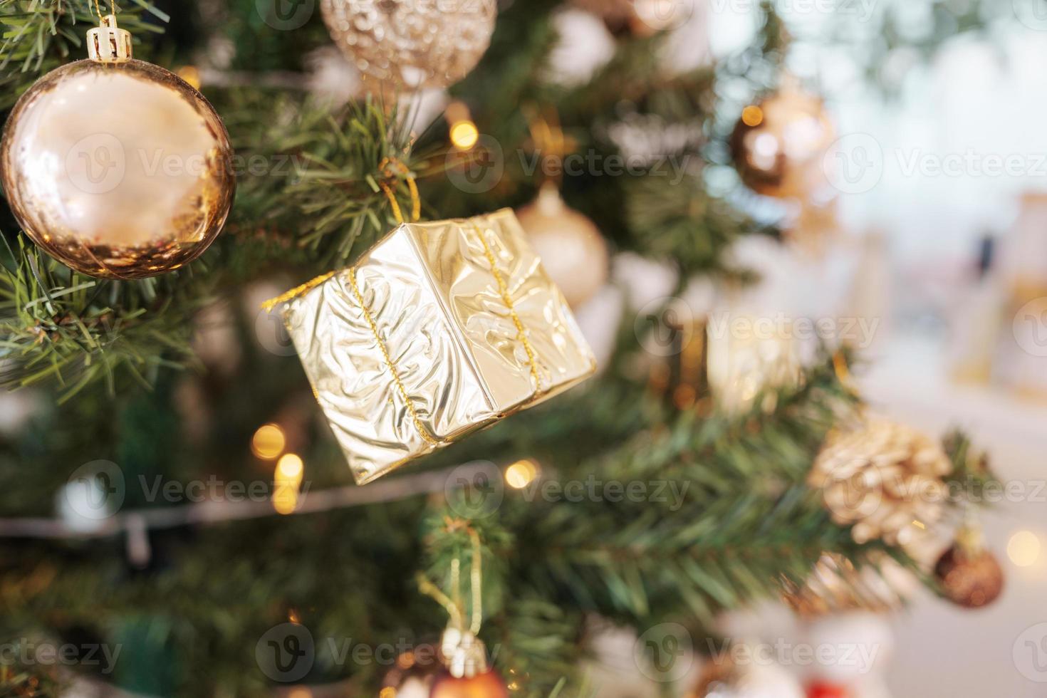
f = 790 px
is the gold gift box ornament seen at (434, 338) over 100 millimeters wide
Reply YES or NO.
NO
the gold string hanger seen at (387, 189), width
8 millimeters
Does the gold pinecone ornament seen at (882, 481) have a width larger than 20 millimeters? Reply YES or NO.
YES
Please determine how far apart the gold gift box ornament seen at (434, 338) and the gold pinecone ornament seen at (882, 481) are.
145 millimeters
